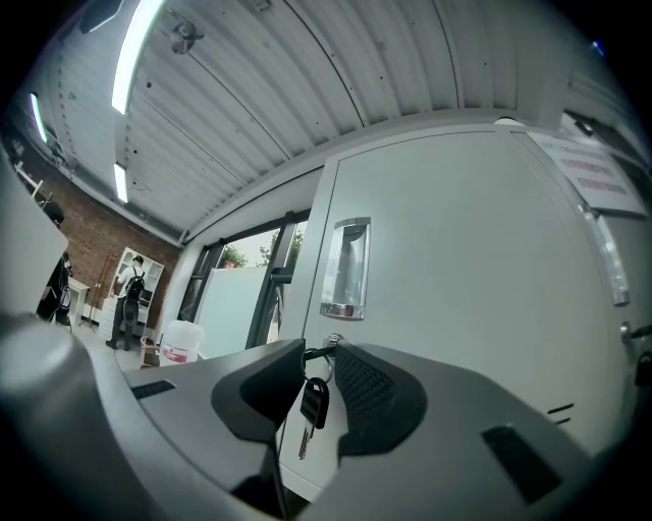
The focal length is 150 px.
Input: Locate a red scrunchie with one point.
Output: This photo doesn't show any red scrunchie.
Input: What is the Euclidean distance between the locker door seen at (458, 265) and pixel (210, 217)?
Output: Roughly 291.0 centimetres in a straight line.
